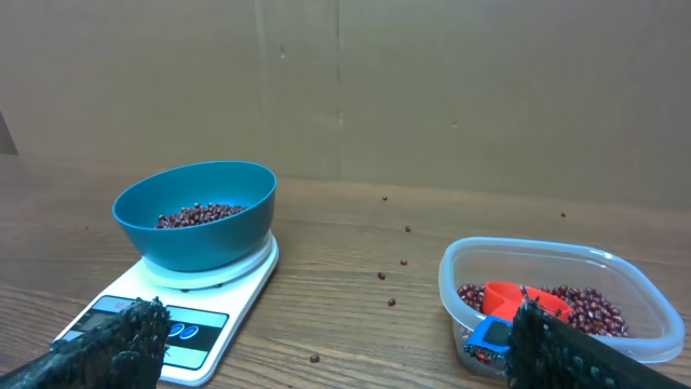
Next: the point at 615,252 or the tub at 637,282, which is closer to the camera?
(A) the point at 615,252
(B) the tub at 637,282

(B)

Between the point at 551,19 and the point at 581,322, what's closest to the camera?
(A) the point at 581,322
(B) the point at 551,19

(A)

camera-to-point at 121,57 minus camera-to-point at 576,126?
(A) 14.7 cm
(B) 10.1 cm

(A)

